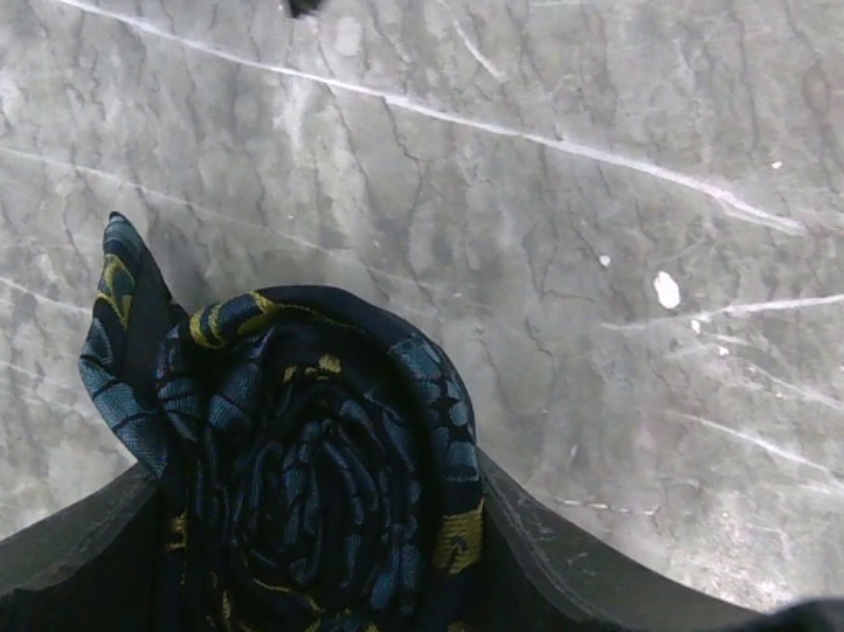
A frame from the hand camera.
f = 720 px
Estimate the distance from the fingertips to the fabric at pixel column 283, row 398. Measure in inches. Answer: 1.1 inches
